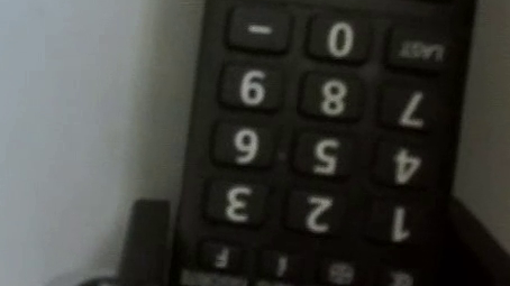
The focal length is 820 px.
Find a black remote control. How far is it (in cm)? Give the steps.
Location: (311, 231)
Opposite edges: (199, 62), (461, 94)
Apparent span = √((461 - 199)² + (94 - 62)²) = 264 px
True span ≈ 4.5 cm
Depth = focal length × true span / apparent span = 820 × 4.5 / 264 = 14.0 cm
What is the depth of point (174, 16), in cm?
17.3
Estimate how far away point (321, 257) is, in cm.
13.8
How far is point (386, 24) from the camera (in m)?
0.141
